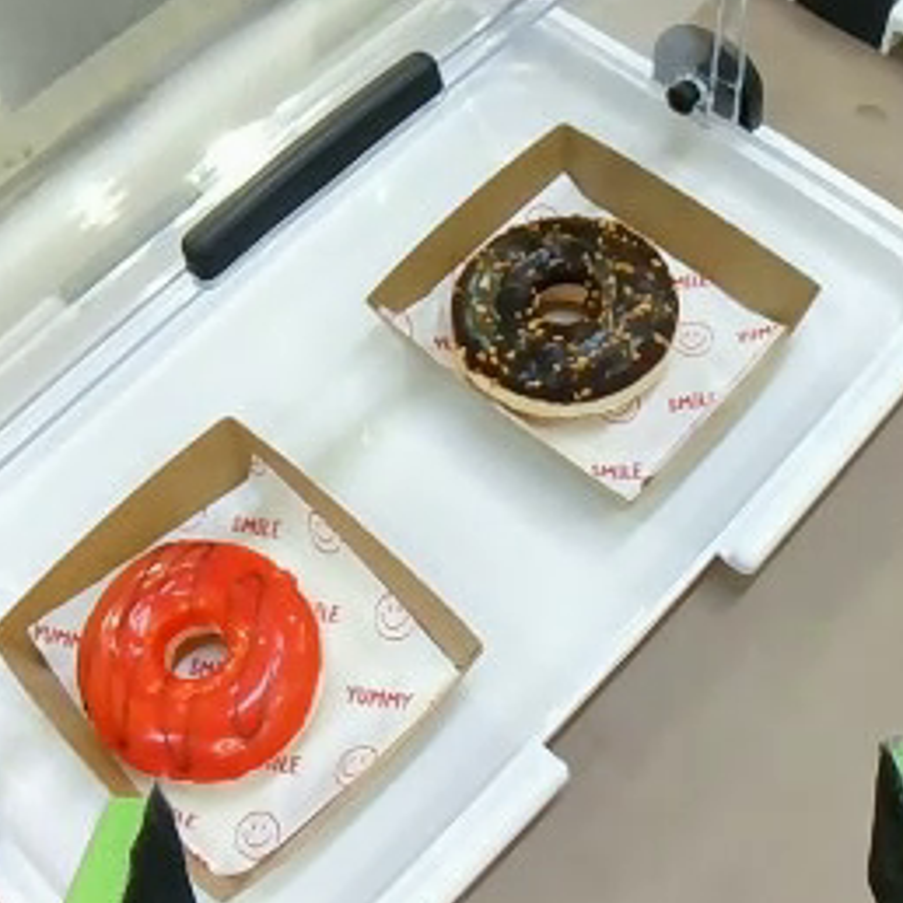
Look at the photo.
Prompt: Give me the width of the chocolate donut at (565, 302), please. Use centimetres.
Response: Something like 9.0cm.

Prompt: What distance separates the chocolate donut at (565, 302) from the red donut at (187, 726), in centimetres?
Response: They're about 22.4cm apart.

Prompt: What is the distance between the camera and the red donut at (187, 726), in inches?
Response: Roughly 16.8in.

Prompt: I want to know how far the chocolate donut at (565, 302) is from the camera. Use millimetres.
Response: Close to 515mm.

